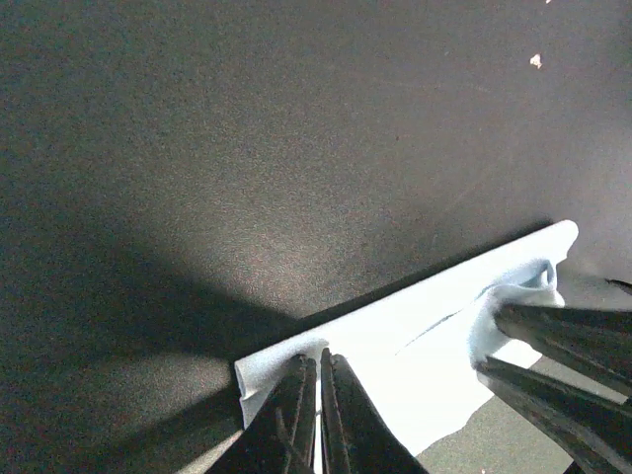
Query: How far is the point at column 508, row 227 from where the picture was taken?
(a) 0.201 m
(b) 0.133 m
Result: (b)
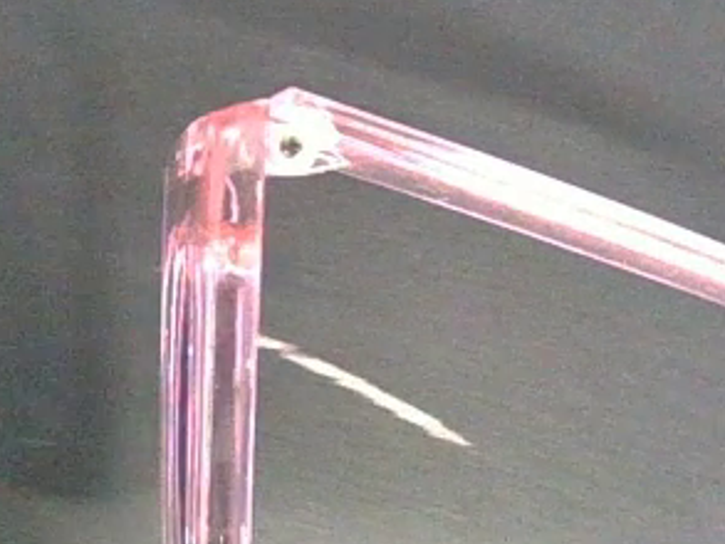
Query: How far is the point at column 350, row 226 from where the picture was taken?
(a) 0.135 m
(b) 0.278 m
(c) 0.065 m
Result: (a)
